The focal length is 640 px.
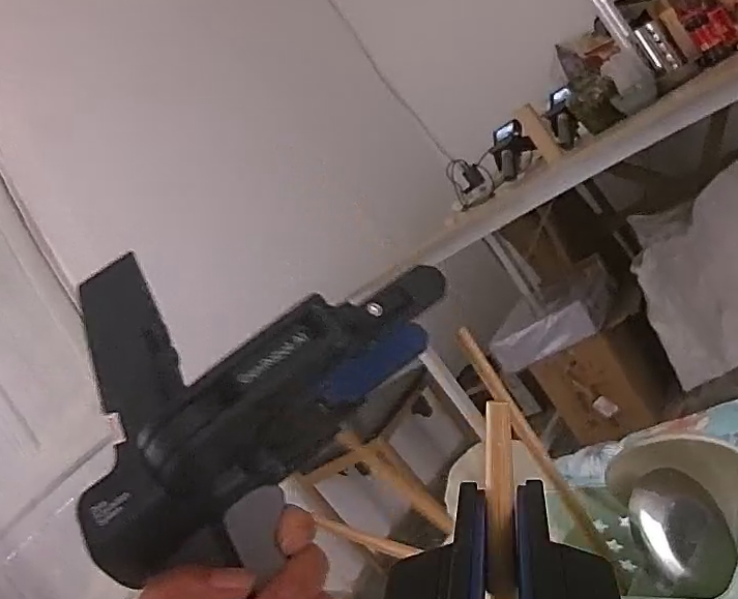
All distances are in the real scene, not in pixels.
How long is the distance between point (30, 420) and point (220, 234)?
2.941 ft

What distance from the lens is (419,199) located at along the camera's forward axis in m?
2.707

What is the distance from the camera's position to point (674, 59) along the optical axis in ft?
4.314

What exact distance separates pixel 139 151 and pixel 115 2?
71.4 centimetres

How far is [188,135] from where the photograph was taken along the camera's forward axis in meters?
2.237

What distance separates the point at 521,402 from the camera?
214.5cm

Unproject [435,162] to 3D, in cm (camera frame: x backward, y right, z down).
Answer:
(-283.9, 28.6, -62.1)

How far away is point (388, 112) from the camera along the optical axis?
2.806 m

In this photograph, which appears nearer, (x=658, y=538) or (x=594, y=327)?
(x=658, y=538)

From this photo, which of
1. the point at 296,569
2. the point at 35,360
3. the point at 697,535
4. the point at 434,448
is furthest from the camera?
the point at 434,448

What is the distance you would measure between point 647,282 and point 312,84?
5.666 feet

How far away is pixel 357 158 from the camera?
2.608 m

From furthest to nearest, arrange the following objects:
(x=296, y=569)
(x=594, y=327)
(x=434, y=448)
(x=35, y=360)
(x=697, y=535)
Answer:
(x=434, y=448) > (x=35, y=360) > (x=594, y=327) > (x=296, y=569) > (x=697, y=535)

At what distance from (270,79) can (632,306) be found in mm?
1750

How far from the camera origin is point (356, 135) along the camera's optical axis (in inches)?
104.43

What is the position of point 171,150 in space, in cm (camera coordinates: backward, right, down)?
(-217.7, -72.7, -53.3)

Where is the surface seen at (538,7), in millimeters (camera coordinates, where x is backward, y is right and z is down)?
(-2217, 600, -1142)

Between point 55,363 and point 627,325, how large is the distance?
5.627ft

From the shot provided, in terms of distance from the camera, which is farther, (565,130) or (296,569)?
(565,130)

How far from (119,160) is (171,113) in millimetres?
290

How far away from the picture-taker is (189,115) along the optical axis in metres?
2.266

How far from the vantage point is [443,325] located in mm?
2460

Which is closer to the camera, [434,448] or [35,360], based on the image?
[35,360]
